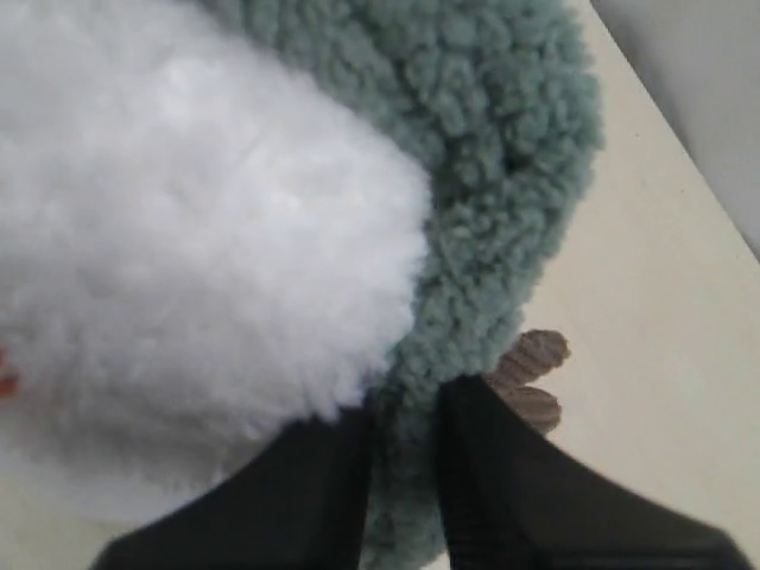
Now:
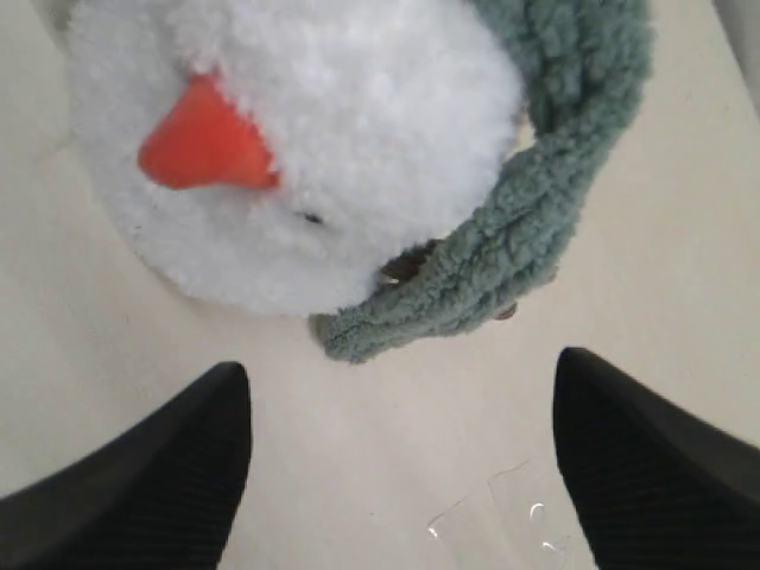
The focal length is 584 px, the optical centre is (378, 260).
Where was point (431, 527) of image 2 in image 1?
out of view
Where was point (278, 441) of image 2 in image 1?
out of view
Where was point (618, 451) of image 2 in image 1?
on the gripper
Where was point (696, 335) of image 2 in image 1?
[706, 438]
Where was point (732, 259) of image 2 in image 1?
[724, 347]
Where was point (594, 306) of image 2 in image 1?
[594, 424]
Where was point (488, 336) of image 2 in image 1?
hidden
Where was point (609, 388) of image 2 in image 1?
on the gripper
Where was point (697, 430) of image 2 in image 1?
on the gripper
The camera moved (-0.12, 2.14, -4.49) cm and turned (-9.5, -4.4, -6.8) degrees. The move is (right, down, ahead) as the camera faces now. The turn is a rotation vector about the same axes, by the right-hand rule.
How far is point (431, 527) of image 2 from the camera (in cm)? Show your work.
In image 1: out of view, so can't triangulate
Depth by eye ~ 33.2 cm
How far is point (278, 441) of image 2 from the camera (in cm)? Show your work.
In image 1: out of view, so can't triangulate
Depth by eye ~ 30.2 cm
